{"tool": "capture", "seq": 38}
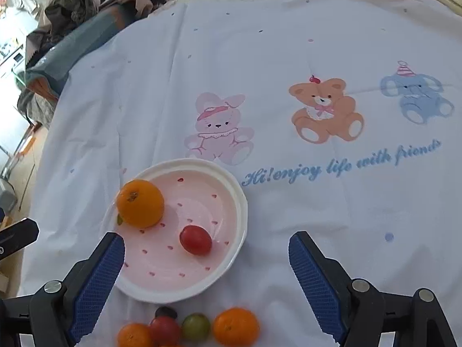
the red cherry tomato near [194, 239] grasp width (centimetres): 3.9
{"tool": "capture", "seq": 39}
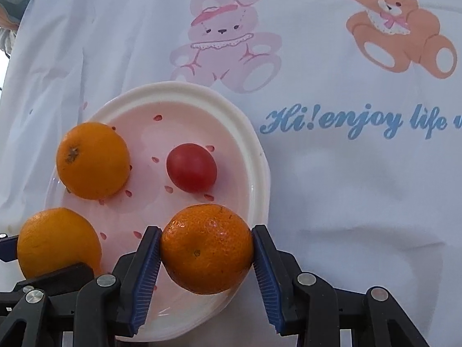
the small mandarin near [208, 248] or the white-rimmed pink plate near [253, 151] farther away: white-rimmed pink plate
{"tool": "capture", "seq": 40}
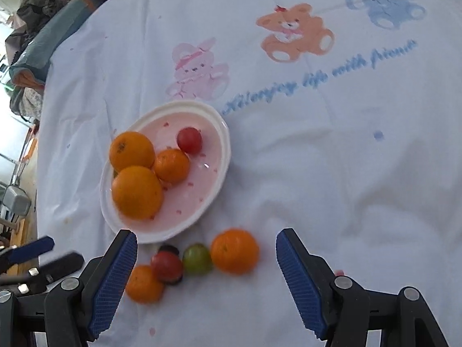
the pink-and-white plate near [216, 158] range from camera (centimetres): 29.5
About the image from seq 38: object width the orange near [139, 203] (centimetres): 6.6
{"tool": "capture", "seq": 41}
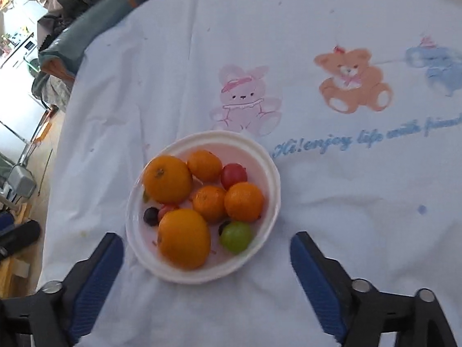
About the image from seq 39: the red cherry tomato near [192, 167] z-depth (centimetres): 16.4
